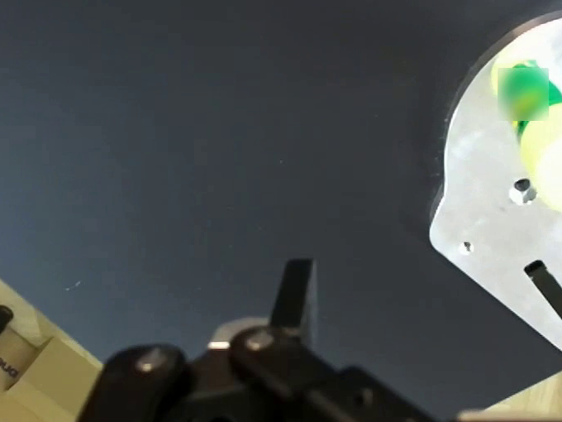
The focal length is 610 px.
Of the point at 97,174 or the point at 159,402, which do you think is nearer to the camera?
the point at 159,402

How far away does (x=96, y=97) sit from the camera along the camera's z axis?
36.0 centimetres

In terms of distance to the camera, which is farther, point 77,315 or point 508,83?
point 77,315

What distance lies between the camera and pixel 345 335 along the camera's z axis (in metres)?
0.405

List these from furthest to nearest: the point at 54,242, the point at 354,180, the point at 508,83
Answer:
1. the point at 54,242
2. the point at 354,180
3. the point at 508,83

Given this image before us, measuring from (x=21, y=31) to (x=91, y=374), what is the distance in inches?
53.98

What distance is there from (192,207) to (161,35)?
102mm

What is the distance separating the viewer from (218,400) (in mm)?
114

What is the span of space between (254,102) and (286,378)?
255mm

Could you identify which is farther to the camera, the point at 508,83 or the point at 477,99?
the point at 477,99

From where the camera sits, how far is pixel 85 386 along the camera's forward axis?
5.107ft

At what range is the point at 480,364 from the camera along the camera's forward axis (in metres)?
0.395

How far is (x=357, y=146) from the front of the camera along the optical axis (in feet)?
1.123

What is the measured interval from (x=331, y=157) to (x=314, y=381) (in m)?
0.259

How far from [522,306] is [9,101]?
1.057ft

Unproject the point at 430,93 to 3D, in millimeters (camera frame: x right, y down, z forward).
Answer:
(80, -63, 320)

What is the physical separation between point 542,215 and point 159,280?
0.245 metres

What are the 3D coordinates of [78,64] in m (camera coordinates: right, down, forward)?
(-0.109, -0.080, 0.353)

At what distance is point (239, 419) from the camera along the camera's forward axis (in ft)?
0.383

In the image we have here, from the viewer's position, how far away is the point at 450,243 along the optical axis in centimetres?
33.9

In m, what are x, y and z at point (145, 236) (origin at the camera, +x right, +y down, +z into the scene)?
(-0.083, 0.016, 0.398)

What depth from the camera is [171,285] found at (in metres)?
0.412

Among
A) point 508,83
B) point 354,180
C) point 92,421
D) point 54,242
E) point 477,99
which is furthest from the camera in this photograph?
point 54,242
